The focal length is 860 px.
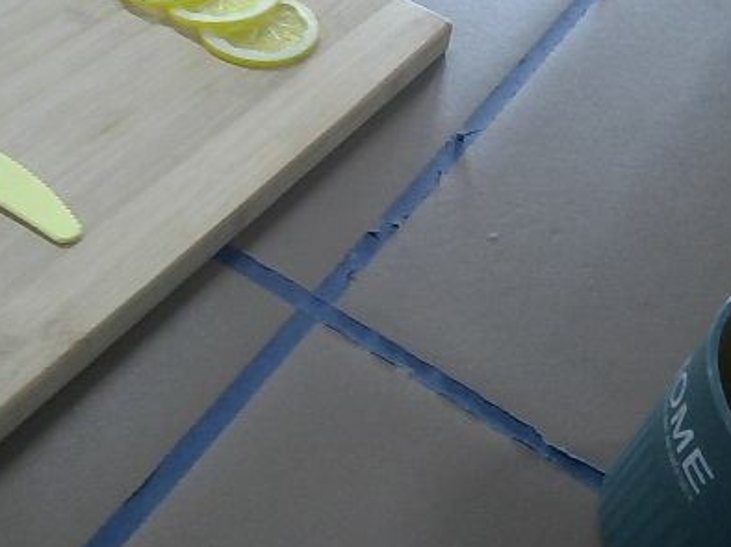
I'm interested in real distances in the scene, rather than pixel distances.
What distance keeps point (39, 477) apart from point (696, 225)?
0.300 metres

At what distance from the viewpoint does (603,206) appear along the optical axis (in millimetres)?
402

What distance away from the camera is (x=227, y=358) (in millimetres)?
323

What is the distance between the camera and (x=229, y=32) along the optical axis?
1.361 ft

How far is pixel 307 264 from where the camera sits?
357 millimetres

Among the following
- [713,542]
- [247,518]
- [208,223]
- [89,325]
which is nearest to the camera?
[713,542]

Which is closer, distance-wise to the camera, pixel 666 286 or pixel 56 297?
pixel 56 297

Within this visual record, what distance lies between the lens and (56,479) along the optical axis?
285 mm

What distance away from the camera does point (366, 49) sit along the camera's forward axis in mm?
428

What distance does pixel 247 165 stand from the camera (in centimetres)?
36.7

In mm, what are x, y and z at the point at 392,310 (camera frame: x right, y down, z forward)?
(11, 15, 348)

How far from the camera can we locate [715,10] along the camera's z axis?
1.705 feet

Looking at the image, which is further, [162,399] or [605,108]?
[605,108]

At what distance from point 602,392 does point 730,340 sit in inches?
3.20

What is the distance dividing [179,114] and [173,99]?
1.0 cm

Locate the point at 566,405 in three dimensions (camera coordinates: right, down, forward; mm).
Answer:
(76, 50, 331)

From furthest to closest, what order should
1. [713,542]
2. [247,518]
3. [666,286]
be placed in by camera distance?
[666,286], [247,518], [713,542]

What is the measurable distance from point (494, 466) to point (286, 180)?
0.491 ft

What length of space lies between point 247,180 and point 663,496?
0.202 metres

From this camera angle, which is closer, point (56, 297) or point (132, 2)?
point (56, 297)

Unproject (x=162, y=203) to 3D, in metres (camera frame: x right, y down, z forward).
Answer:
(-0.082, -0.029, 0.347)

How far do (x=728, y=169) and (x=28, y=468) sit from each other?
0.345 meters

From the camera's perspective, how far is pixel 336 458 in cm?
30.4
